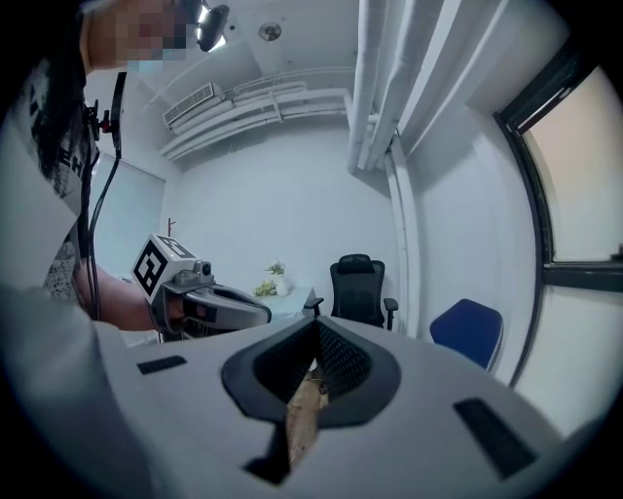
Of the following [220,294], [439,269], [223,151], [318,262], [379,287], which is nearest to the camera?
[220,294]

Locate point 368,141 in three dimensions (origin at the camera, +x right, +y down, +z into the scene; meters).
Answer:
(0.533, -1.028, 1.223)

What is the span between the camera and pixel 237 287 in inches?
67.55

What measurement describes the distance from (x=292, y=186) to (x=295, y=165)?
0.988 feet

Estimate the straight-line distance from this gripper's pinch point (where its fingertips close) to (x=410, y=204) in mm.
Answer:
1187

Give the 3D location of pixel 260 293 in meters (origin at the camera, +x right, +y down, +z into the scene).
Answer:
(-0.528, 0.467, 1.352)

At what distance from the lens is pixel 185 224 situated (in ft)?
6.229

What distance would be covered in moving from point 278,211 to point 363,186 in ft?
3.395

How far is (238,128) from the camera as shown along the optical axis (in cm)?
153.5

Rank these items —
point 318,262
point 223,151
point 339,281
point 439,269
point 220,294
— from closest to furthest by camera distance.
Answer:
point 220,294
point 439,269
point 339,281
point 318,262
point 223,151

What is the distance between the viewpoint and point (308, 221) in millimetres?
1640

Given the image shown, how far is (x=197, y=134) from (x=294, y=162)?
1.590 meters

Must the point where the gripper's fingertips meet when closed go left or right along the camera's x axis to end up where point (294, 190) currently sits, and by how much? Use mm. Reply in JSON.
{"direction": "left", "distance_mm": 231}

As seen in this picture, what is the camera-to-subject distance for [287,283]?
162.8 cm

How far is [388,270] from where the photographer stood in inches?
59.08

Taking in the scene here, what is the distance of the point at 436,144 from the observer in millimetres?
735

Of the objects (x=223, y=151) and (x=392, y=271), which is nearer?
(x=392, y=271)

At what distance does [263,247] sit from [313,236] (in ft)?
2.033

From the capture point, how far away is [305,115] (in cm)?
145.5

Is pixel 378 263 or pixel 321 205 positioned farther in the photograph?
pixel 321 205

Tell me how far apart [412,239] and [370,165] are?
3.145 feet

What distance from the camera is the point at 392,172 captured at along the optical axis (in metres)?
1.145

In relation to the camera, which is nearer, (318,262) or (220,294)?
(220,294)

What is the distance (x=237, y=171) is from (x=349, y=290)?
2127mm

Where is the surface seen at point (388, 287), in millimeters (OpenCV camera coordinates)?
(821, 451, 1487)

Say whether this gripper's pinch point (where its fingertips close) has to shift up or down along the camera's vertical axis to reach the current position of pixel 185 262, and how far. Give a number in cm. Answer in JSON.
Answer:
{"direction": "up", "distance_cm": 2.8}

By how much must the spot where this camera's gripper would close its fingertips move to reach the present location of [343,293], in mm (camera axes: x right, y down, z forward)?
(284, 407, 1258)
